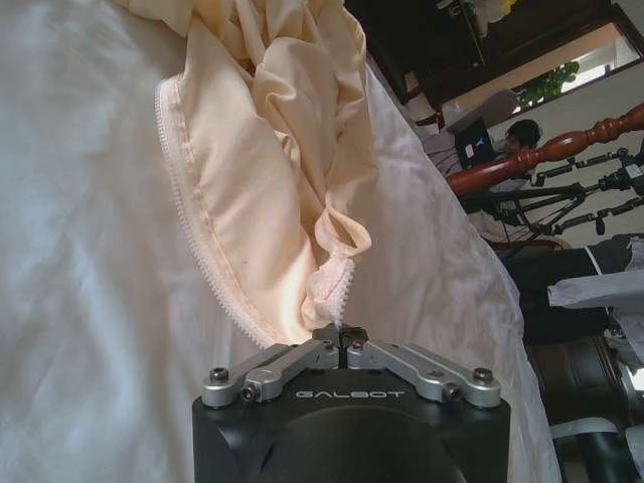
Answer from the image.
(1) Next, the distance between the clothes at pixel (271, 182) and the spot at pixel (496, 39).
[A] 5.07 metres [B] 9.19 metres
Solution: [A]
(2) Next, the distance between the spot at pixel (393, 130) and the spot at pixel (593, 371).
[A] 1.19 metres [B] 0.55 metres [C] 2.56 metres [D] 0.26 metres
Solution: [C]
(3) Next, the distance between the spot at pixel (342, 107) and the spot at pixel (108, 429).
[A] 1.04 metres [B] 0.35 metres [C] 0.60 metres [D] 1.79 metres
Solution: [B]
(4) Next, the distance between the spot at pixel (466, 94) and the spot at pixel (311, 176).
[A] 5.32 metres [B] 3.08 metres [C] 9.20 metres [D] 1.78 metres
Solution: [A]
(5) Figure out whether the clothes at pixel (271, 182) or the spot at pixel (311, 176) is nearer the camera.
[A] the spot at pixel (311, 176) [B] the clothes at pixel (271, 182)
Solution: [B]
